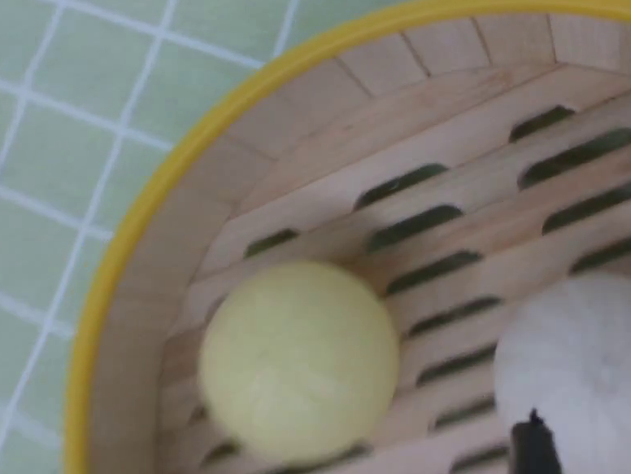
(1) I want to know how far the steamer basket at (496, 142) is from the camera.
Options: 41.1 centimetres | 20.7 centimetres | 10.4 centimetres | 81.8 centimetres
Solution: 20.7 centimetres
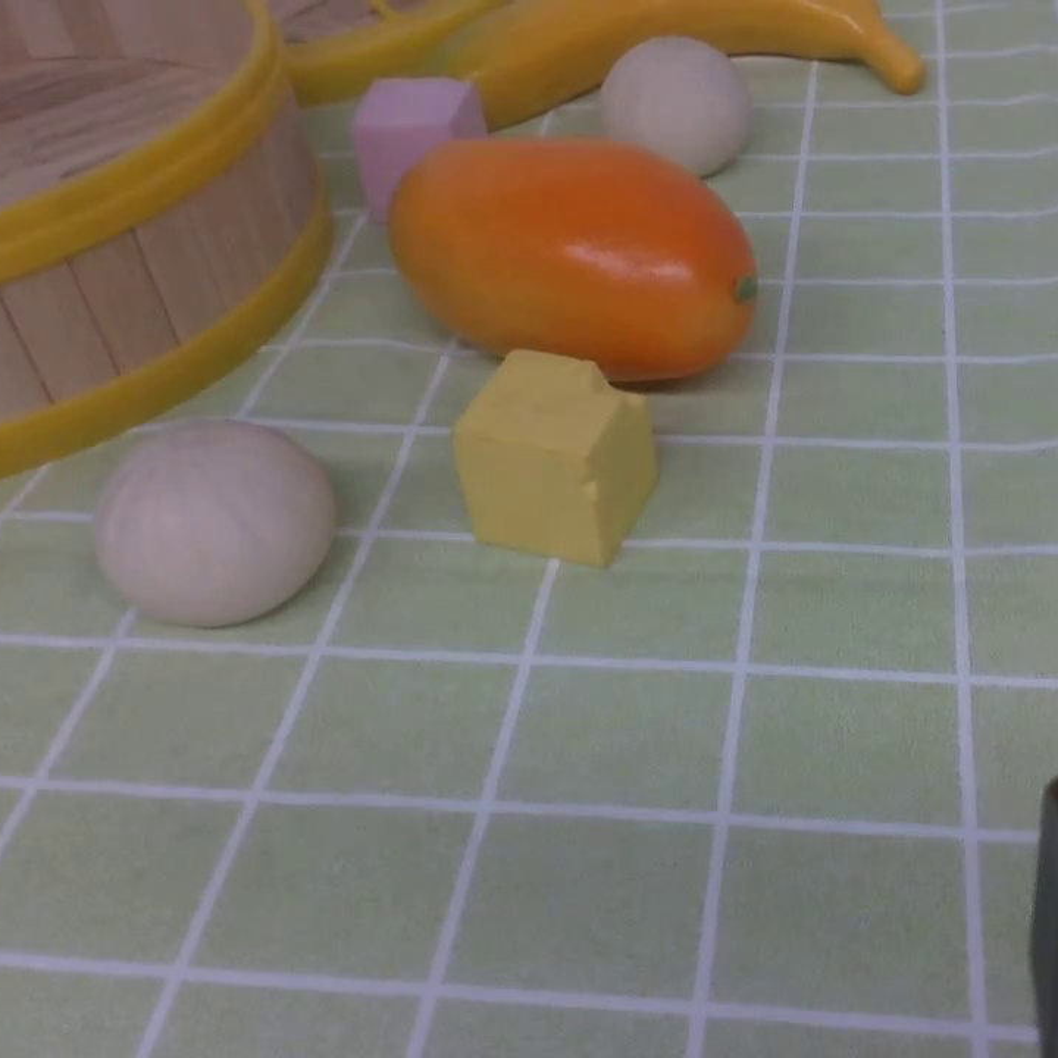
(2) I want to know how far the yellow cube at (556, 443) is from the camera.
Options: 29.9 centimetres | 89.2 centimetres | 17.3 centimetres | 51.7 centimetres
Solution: 29.9 centimetres
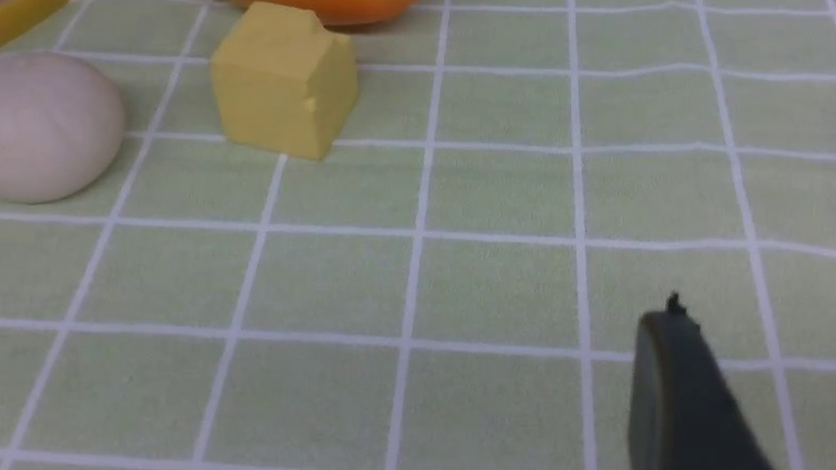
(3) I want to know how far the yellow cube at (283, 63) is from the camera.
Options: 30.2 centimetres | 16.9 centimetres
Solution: 30.2 centimetres
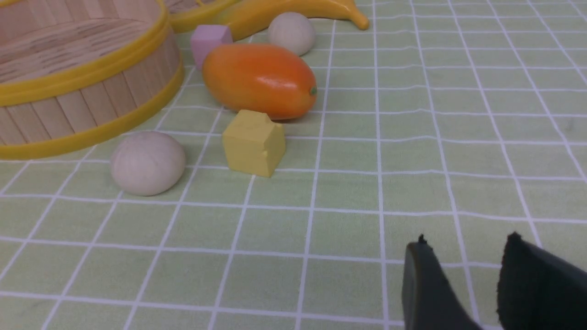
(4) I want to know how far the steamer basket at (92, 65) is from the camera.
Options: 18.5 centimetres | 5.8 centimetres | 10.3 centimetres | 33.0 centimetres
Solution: 33.0 centimetres
